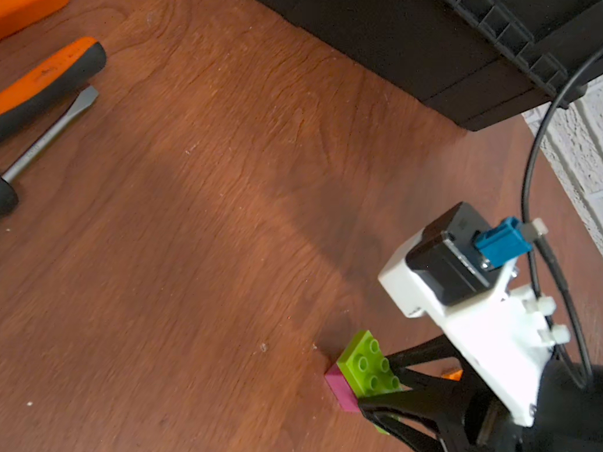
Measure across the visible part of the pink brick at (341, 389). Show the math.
Physical size ≈ 3.8 cm
Opposite edges: (329, 368), (354, 412)
Size in the image = sqrt((354 - 329)^2 + (412 - 368)^2) = 51 px
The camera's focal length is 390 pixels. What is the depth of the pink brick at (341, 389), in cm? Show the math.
Distance from the camera = focal length * physical size / size in the image = 390 * 3.8 / 51 = 29.1 cm
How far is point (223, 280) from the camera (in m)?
0.253
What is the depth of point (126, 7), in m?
0.243
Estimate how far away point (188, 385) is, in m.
0.229
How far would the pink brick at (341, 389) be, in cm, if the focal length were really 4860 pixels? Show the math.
Distance from the camera = focal length * physical size / size in the image = 4860 * 3.8 / 51 = 362.1 cm
